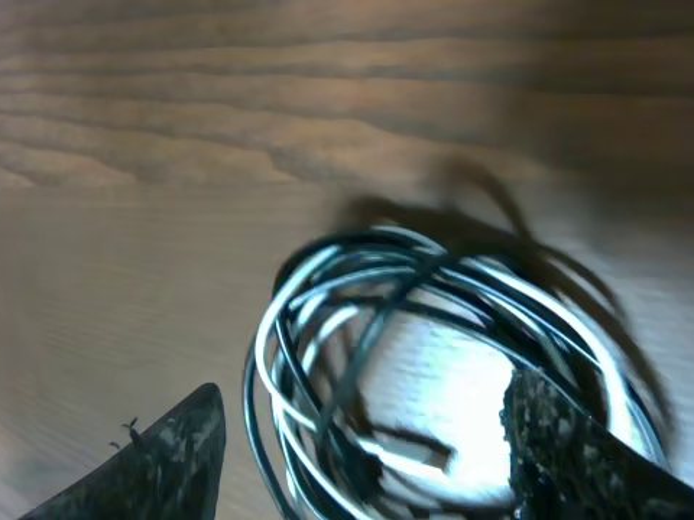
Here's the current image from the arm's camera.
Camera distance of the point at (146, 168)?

Maybe 21.2cm.

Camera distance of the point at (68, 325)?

Maybe 27.2cm.

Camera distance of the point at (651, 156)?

Maybe 11.8cm.

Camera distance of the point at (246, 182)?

Maybe 18.6cm.

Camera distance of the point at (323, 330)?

Maybe 17.4cm.

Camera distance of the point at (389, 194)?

Maybe 15.6cm.

